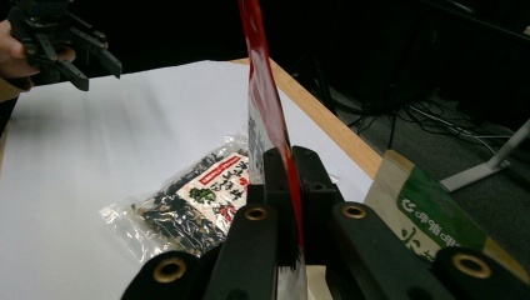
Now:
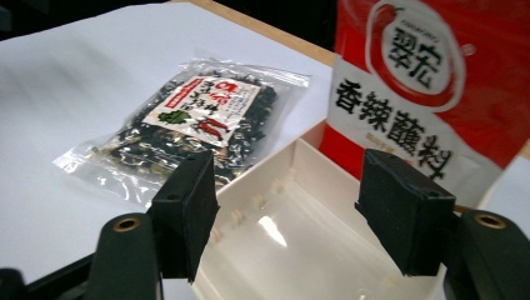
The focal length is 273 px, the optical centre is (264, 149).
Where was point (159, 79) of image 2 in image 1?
[206, 144]
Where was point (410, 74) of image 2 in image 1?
hidden
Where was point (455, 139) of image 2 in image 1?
out of view
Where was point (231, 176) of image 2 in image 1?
hidden
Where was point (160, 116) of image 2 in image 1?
[191, 192]
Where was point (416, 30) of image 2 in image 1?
hidden
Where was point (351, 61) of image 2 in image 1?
hidden
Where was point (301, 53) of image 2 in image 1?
[340, 145]
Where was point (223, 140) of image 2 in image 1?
hidden
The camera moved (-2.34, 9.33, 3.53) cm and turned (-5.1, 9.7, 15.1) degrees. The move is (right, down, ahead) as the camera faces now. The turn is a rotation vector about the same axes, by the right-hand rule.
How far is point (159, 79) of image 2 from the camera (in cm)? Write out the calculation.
Same point in image 1: (206, 144)
Lens distortion: small
Corrected for the turn = (206, 144) rotated by (5.1, -9.7, -15.1) degrees = (153, 141)
Parallax in y = 141 − 79 = 62 px
Pixels from centre = 141 − 149 = -8 px
Depth = (focal length × move down − pixels from centre × move ahead) / parallax = (273 × 9.33 − (-8) × 3.53) / 62 = (2547.09 − (-28.24)) / 62 = 2575.33 / 62 = 41.5 cm
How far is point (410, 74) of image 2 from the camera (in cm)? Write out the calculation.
Same point in image 1: hidden, so can't triangulate
Depth ≈ 17.3 cm
